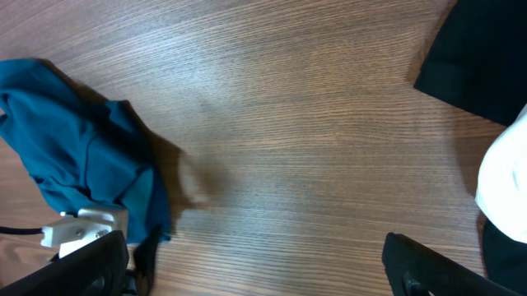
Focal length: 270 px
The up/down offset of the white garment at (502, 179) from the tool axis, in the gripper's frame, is 3.9 cm down.
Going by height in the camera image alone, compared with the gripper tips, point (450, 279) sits lower.
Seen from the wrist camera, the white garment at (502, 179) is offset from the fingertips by 19.1 cm right.
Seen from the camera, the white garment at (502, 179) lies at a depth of 20.9 cm.
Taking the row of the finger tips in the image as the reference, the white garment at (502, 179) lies above it.
